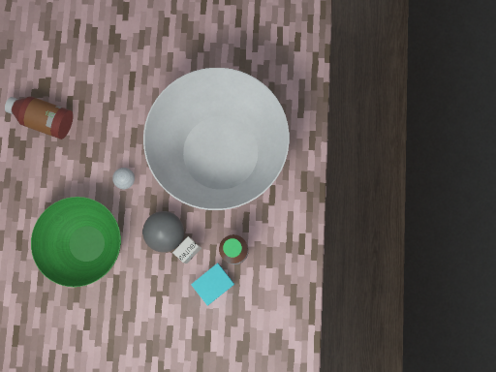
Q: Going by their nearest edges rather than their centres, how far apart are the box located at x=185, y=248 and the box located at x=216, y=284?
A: 3.5 cm
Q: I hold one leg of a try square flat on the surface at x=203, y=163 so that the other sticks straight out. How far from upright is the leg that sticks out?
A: 0 degrees
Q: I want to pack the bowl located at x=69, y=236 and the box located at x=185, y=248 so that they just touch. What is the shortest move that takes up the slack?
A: 9.0 cm
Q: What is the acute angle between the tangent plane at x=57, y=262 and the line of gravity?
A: 38 degrees
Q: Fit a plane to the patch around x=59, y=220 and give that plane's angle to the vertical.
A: 36 degrees
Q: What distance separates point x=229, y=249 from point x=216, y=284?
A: 11.5 cm
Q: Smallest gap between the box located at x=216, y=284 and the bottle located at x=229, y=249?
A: 1.3 cm
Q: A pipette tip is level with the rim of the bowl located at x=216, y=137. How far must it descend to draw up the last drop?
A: 12.4 cm
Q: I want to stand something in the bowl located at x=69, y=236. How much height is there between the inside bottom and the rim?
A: 7.2 cm
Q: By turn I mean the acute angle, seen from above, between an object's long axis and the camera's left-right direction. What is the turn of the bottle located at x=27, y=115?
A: 20 degrees
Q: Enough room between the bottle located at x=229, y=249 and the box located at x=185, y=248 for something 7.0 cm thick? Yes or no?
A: No
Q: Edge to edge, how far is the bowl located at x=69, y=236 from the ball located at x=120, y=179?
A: 5.2 cm
